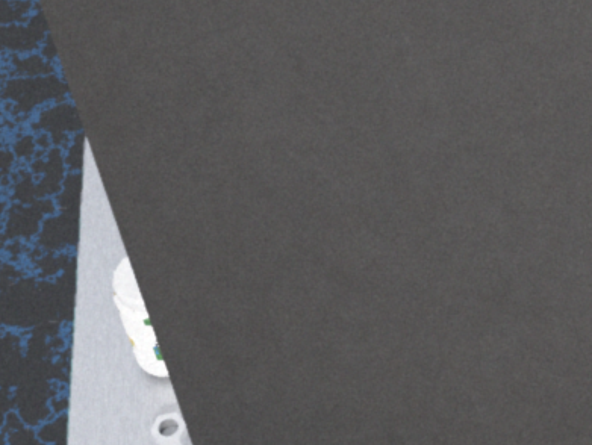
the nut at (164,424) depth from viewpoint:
0.770 m
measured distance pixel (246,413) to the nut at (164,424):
0.222 m
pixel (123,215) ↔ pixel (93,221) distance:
0.488 m
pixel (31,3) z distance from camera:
2.371 m
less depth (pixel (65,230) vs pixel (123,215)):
pixel (123,215)
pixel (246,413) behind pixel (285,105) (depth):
0.224 m
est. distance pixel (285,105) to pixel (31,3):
2.197 m
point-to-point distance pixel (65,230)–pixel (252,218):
1.474 m
